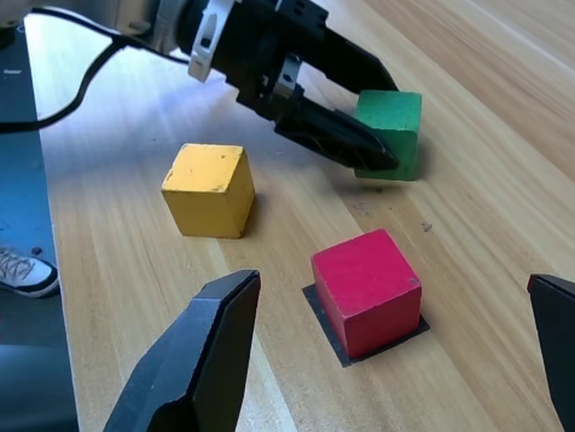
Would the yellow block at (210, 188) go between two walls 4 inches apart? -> yes
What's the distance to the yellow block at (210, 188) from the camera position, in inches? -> around 10.5 inches
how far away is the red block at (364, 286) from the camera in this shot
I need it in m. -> around 0.220 metres
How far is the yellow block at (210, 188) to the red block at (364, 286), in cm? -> around 10.9 centimetres
